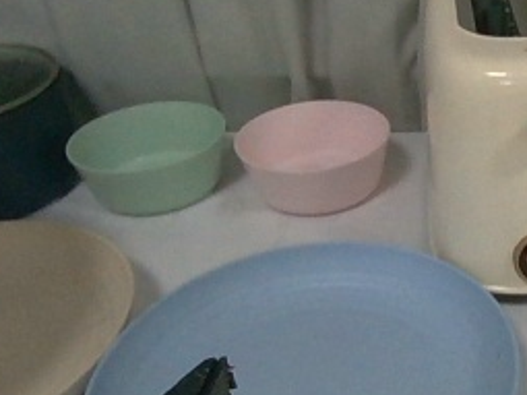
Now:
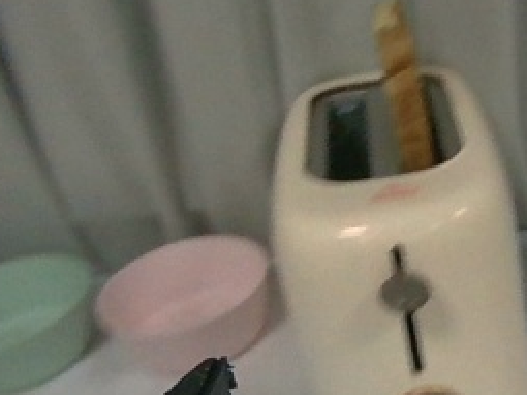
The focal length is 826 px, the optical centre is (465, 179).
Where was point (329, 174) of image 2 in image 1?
[479, 31]
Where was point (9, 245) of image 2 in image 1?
[148, 90]
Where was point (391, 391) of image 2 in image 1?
[520, 228]
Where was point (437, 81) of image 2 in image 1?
out of view
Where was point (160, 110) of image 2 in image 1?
out of view
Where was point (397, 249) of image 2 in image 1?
out of view
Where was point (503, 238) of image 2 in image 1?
out of view
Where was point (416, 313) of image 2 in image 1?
out of view
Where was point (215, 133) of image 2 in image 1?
[356, 1]
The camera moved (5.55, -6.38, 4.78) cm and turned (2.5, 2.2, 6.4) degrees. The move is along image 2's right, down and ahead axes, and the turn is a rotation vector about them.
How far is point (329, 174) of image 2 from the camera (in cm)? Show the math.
In image 1: (479, 31)
Lens distortion: small
Without the rotation = (479, 31) rotated by (-2.5, -2.2, -6.4) degrees = (433, 69)
Parallax in y = 69 − 174 = -105 px
Pixels from centre = 69 − 179 = -110 px
Depth = (focal length × move down − pixels from centre × move ahead) / parallax = (826 × (-6.38) − (-110) × 4.78) / (-105) = (-5269.88 − (-525.8)) / (-105) = -4744.08 / (-105) = 45.2 cm
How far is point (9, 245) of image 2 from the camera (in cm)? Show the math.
In image 1: (148, 90)
Lens distortion: too large to triangulate
Depth ≈ 63.5 cm
